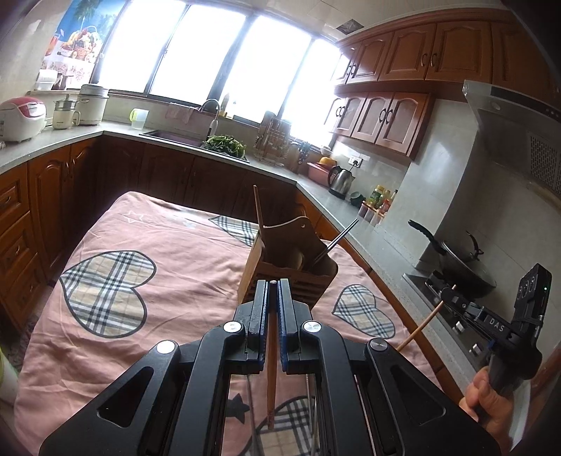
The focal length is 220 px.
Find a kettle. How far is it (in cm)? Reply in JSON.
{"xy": [342, 181], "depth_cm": 156.7}
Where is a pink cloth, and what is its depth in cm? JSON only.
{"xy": [189, 295], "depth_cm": 35.0}
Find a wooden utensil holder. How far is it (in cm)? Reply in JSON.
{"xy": [308, 287], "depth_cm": 36.8}
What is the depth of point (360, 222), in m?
1.13
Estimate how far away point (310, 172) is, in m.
1.86
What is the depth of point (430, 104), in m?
0.77
